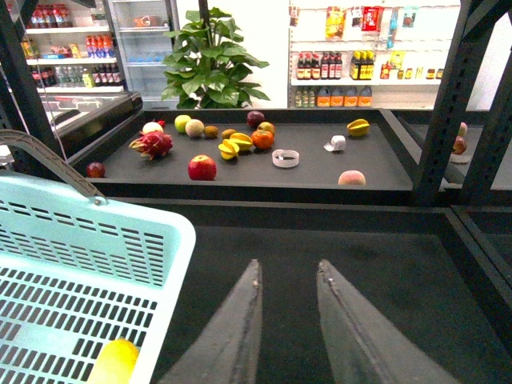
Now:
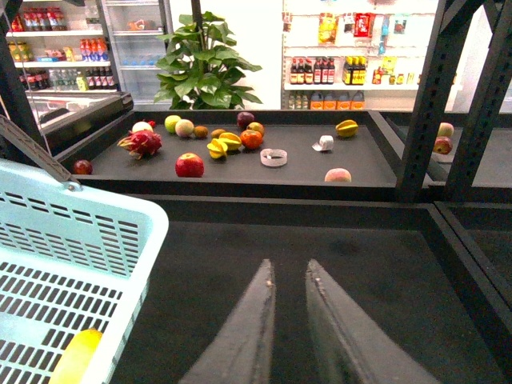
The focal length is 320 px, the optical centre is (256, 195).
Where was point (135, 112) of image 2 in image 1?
[145, 111]
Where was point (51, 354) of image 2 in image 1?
[82, 363]
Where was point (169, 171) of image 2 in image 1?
[181, 173]
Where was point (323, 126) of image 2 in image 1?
[333, 125]
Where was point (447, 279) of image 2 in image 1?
[466, 286]
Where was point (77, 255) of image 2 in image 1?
[101, 265]
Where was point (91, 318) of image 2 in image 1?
[118, 327]
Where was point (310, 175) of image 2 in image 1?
[323, 177]
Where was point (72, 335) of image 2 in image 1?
[101, 344]
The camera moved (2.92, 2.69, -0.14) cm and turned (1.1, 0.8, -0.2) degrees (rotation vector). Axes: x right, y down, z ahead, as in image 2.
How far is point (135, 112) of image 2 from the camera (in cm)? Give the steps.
Same point in image 1: (145, 111)
Lens distortion: small
With the camera's turn undone = (145, 111) rotated by (-1.1, -0.8, 0.2) degrees = (141, 117)
Parallax in x = 141 − 135 = 6 px, too small to triangulate
Depth ≈ 159.1 cm
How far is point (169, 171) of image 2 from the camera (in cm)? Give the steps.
Same point in image 1: (181, 173)
Lens distortion: small
With the camera's turn undone = (181, 173) rotated by (-1.1, -0.8, 0.2) degrees = (176, 179)
Parallax in y = 179 − 171 = 8 px, too small to triangulate
Depth ≈ 113.0 cm
